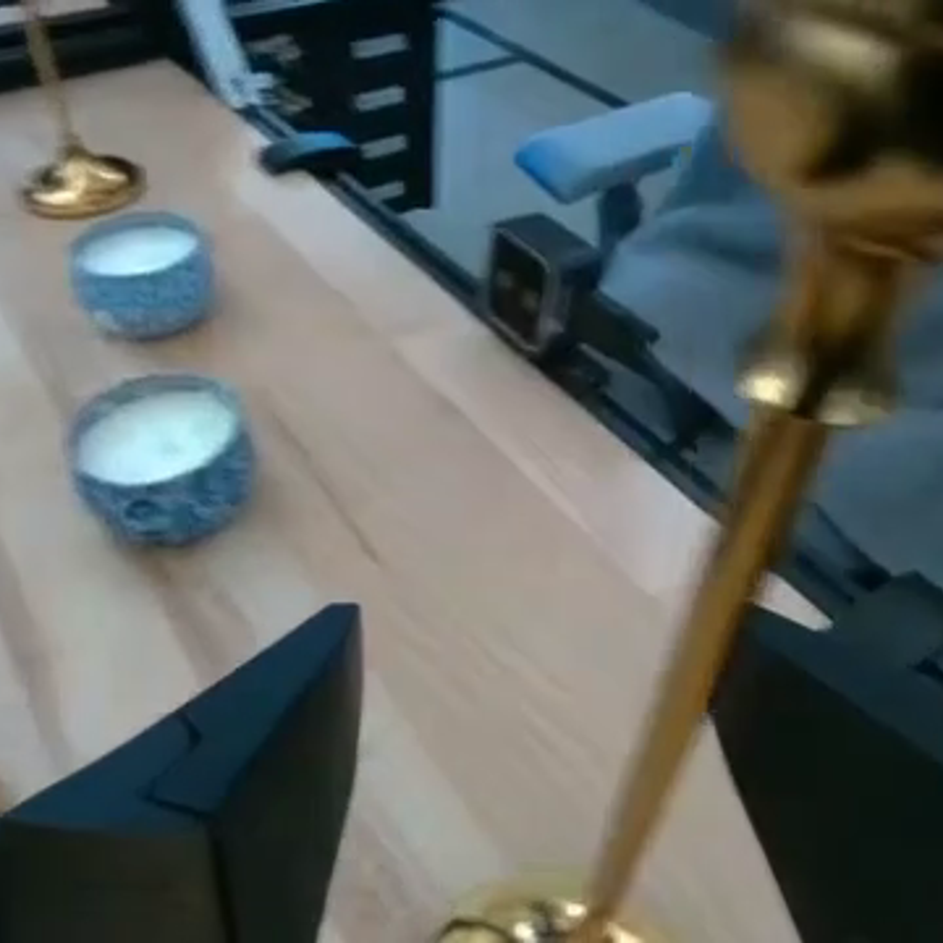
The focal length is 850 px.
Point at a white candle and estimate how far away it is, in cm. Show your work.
Pixel: (163, 433)
Edges: (78, 464), (235, 412)
Size in pixels = √((235 − 78)² + (464 − 412)²) = 165 px
Real size ≈ 5.5 cm
Depth = focal length × real size / size in pixels = 850 × 5.5 / 165 = 28.3 cm
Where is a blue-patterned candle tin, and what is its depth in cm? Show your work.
Pixel: (140, 278)
Edges: (72, 276), (210, 276)
Size in pixels = 210 − 72 = 138 px
Real size ≈ 5.8 cm
Depth = focal length × real size / size in pixels = 850 × 5.8 / 138 = 35.7 cm
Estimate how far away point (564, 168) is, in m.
0.818
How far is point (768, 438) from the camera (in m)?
0.070
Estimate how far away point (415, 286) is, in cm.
41.6
